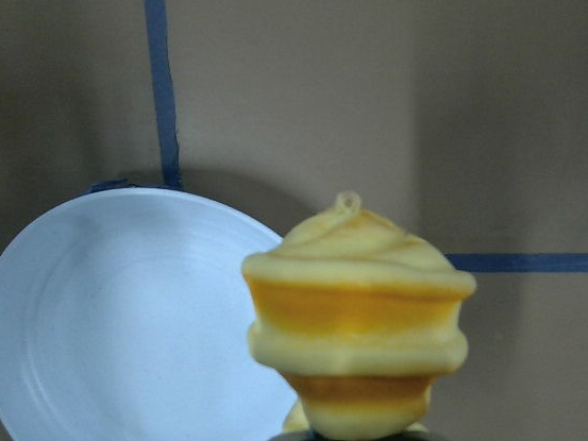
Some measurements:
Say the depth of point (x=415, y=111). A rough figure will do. The camera depth at point (x=415, y=111) is 0.23 metres.
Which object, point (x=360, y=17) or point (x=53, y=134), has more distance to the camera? Between point (x=53, y=134) and point (x=360, y=17), the one that lies farther from the camera is point (x=53, y=134).
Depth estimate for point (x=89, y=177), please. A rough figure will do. From the viewpoint of this photo, point (x=89, y=177) is 0.26 metres away.
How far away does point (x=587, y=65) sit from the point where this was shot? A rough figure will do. The picture puts point (x=587, y=65) at a depth of 0.21 metres.
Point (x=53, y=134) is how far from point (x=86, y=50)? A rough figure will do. distance from point (x=86, y=50) to point (x=53, y=134) is roughly 0.05 metres
